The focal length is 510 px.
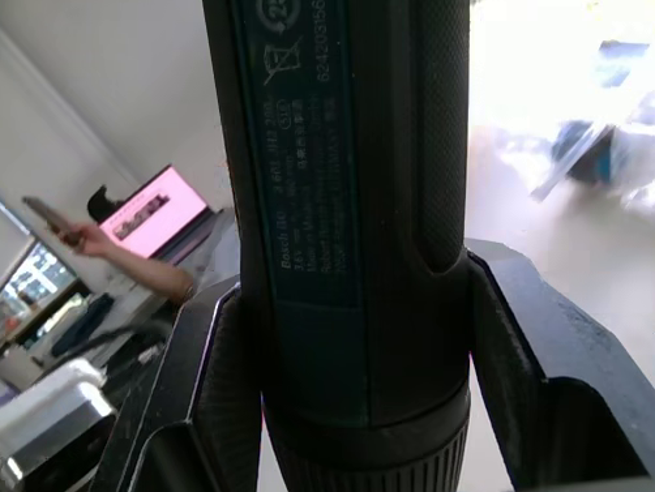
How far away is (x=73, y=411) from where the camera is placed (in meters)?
0.186

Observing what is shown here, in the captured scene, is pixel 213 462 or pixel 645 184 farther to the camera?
pixel 645 184

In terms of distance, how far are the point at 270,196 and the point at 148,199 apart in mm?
1494

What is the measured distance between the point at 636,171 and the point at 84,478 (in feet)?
1.151

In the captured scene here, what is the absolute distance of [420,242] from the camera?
6.8 cm

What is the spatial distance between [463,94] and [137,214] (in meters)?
1.500

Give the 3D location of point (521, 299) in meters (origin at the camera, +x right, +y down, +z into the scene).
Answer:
(0.026, 0.007, 0.068)

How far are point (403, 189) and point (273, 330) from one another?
1.14 inches

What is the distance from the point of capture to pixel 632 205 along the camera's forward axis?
0.342 metres

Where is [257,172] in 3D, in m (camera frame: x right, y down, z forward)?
(-0.009, -0.010, 0.066)

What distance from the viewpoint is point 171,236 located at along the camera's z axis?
4.809ft

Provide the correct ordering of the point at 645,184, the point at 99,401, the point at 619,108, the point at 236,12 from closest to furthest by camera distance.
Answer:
the point at 236,12 < the point at 99,401 < the point at 645,184 < the point at 619,108

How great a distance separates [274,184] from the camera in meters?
0.066

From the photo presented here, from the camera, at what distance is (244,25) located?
0.061 meters

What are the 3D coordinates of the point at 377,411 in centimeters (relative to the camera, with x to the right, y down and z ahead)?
(0.8, 2.5, 7.7)

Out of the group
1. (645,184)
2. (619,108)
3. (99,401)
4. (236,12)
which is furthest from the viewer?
(619,108)

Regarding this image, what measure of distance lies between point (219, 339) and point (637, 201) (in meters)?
0.337

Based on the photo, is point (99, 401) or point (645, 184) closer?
point (99, 401)

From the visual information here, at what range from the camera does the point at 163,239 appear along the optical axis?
1.460m

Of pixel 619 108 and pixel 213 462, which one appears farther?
pixel 619 108

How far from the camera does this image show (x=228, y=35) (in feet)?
0.203

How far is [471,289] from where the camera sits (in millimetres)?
79
